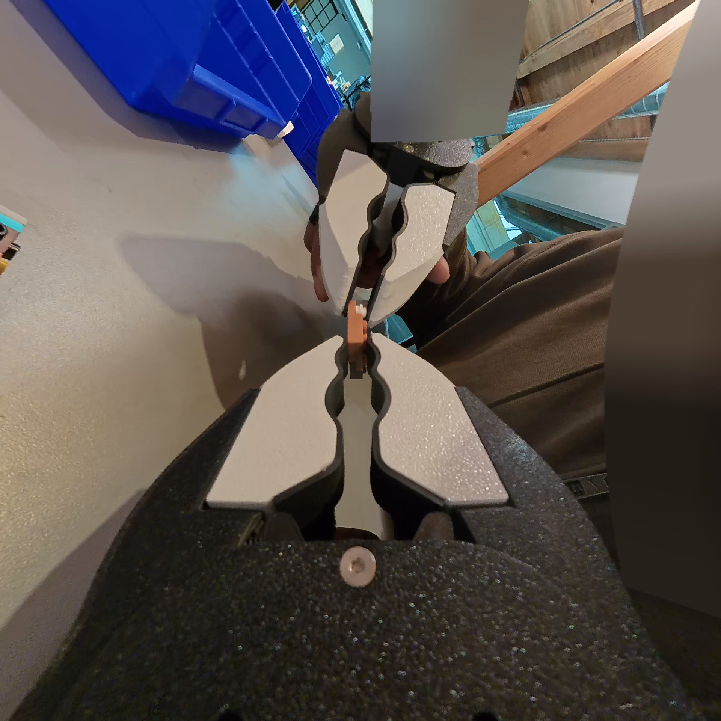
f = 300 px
Find the distance between the brown plate located at x=355, y=331 and the point at x=563, y=448. I need it in centimeters.
Answer: 20.4 cm
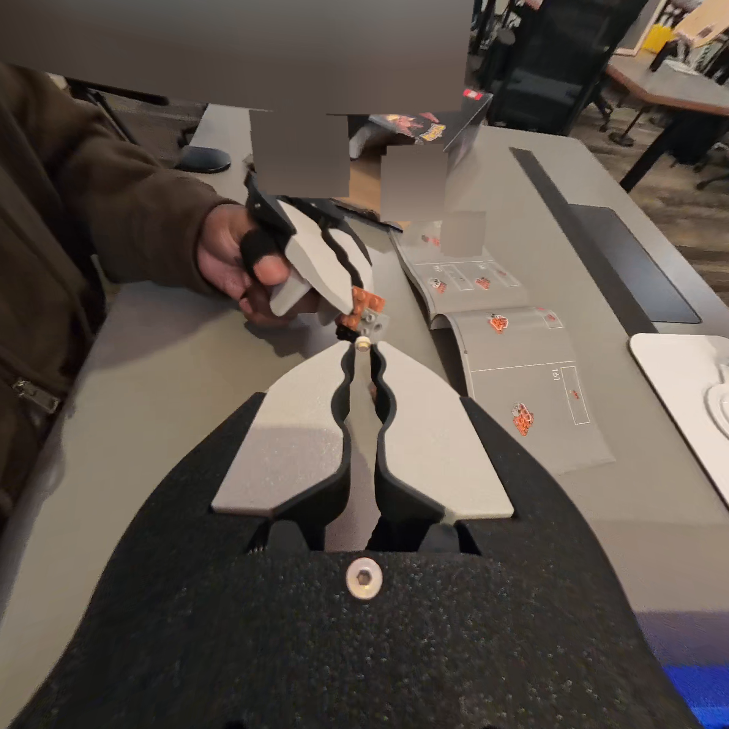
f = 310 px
Find the distance between the white tray located at x=690, y=394 and the point at x=190, y=169. I need it in centimeters.
Answer: 66.6 cm
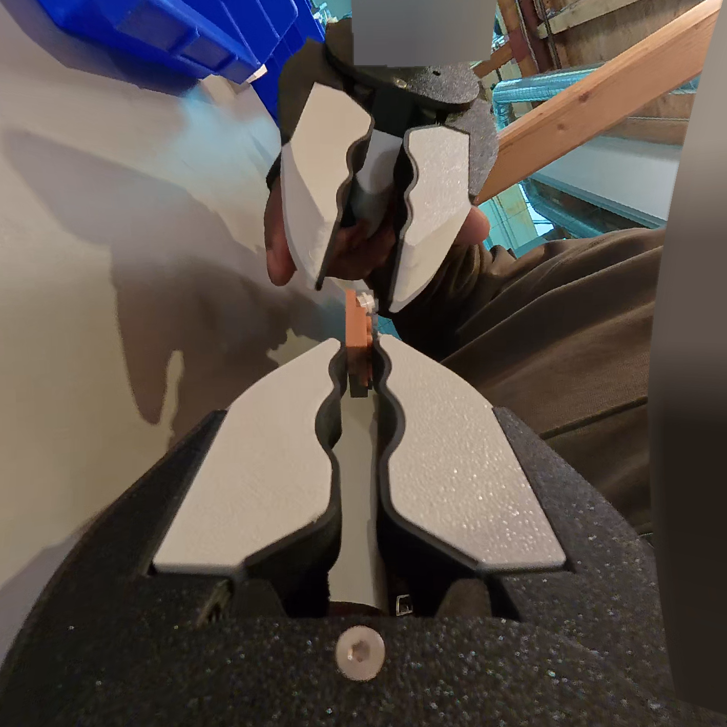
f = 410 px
Find the distance between the pale grey desk located at x=4, y=306 and the point at x=461, y=258. I need it in centimeters.
Answer: 32.8 cm
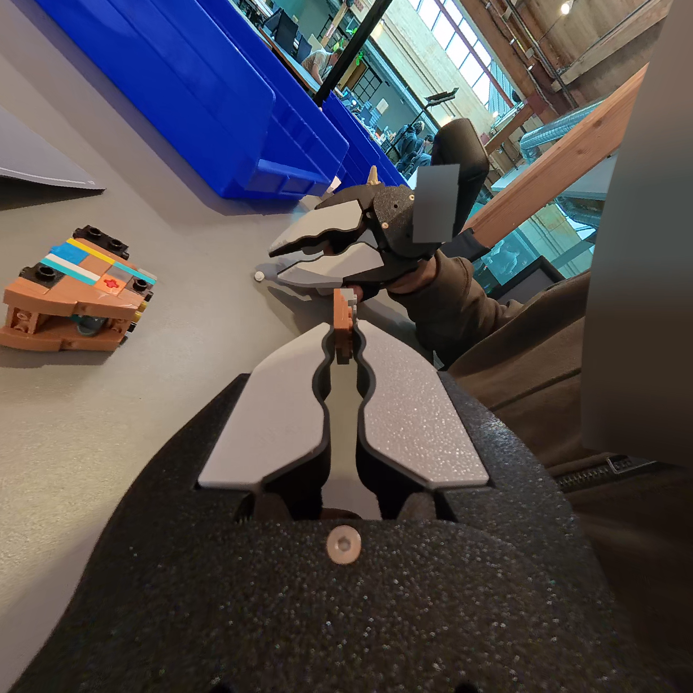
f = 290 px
Find the distance between the worktop located at x=94, y=431 and the small stud located at x=258, y=277. I need it in centimeters.
Answer: 16.7 cm
